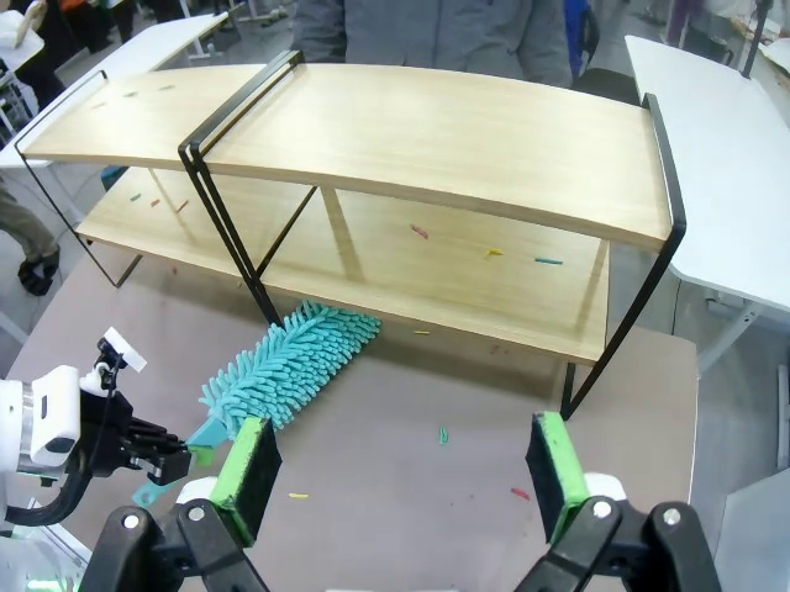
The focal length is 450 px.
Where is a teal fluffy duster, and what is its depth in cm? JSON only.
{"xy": [275, 379], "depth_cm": 51.4}
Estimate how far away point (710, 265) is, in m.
0.625
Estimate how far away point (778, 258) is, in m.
0.628
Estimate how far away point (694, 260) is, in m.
0.634
